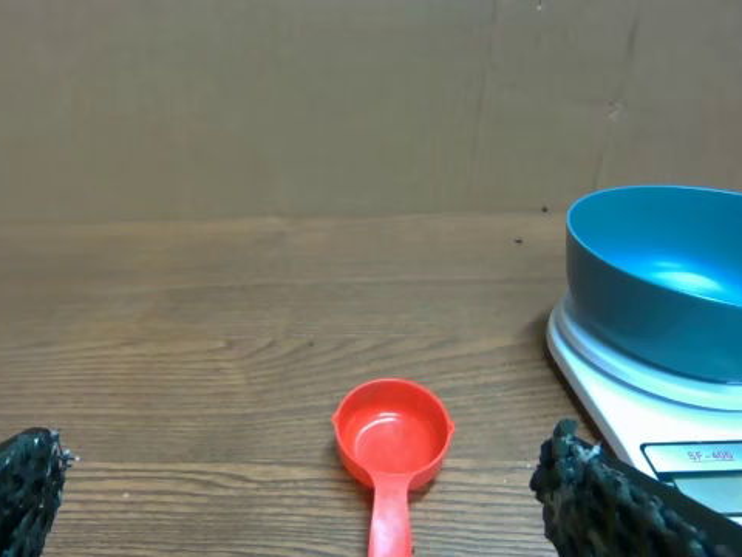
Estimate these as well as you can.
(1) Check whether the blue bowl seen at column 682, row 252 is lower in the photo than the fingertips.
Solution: No.
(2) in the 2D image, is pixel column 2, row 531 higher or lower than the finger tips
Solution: Pixel column 2, row 531 is lower in the 2D image.
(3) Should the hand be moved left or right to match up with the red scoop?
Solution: I'd say right.
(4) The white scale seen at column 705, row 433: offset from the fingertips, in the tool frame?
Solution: Move 0.219 m to the right, 0.124 m down and 0.138 m forward.
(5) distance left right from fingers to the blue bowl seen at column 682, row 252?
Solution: 0.279 m to the right, more or less.
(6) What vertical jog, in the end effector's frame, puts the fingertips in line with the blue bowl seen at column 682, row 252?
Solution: The up/down offset of the blue bowl seen at column 682, row 252 from the tool axis, in the tool frame, is 0.073 m down.
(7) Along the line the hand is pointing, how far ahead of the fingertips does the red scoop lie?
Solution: Still 0.165 m.
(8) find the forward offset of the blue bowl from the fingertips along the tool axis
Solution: Around 0.271 m to go.
